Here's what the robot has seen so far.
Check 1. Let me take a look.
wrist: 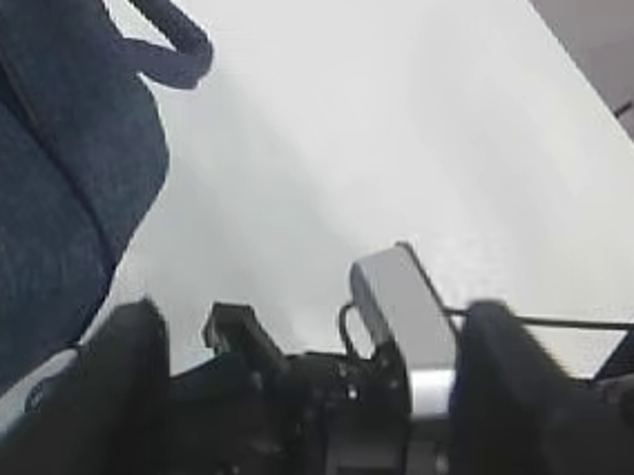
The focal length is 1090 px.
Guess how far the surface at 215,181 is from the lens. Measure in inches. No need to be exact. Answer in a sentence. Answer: The z-distance from the camera to the surface at 215,181 is 23 inches.
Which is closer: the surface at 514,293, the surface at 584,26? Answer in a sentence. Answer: Comparing the surface at 514,293 with the surface at 584,26, the nearer to the camera is the surface at 514,293.
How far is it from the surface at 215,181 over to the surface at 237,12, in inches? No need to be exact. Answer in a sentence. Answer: The surface at 237,12 lies at a distance from the surface at 215,181 of about 5 inches.
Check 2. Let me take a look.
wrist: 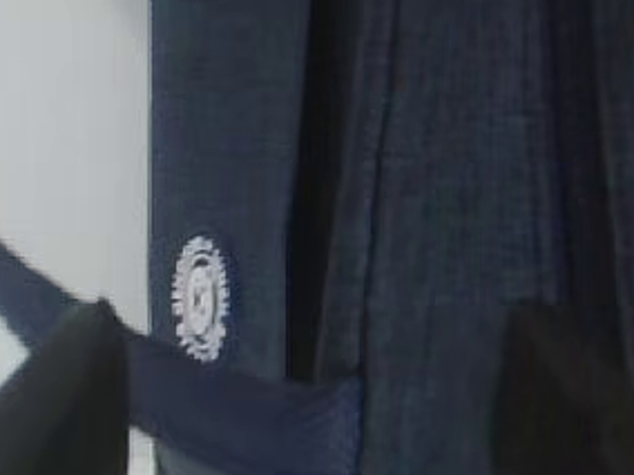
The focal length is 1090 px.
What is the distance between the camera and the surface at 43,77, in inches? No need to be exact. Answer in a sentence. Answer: The distance from the camera to the surface at 43,77 is 13 inches.
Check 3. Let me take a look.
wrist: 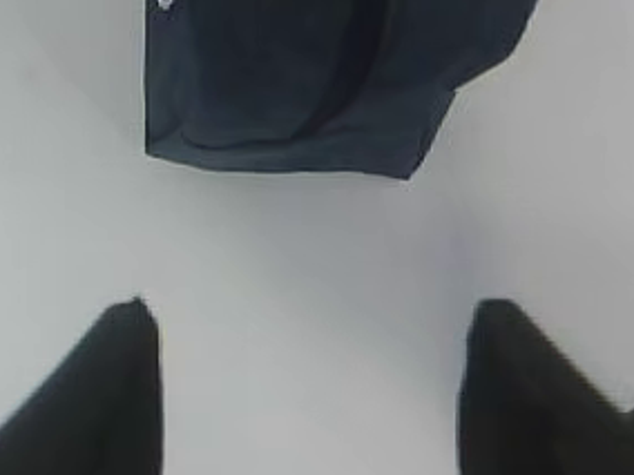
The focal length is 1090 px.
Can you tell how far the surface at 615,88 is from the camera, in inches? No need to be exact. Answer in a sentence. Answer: The camera sees the surface at 615,88 at a depth of 21 inches.
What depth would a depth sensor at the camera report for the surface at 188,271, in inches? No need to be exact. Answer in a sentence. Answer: From where the picture was taken, the surface at 188,271 is about 20 inches away.
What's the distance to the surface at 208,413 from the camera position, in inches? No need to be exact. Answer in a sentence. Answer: The depth of the surface at 208,413 is 20 inches.
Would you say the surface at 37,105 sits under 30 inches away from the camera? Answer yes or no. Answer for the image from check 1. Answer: Yes.
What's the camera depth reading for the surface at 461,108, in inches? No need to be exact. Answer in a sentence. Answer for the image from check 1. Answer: The surface at 461,108 has a depth from the camera of 30 inches.
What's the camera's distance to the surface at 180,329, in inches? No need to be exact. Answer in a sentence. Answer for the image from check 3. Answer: The distance between the lens and the surface at 180,329 is 20 inches.
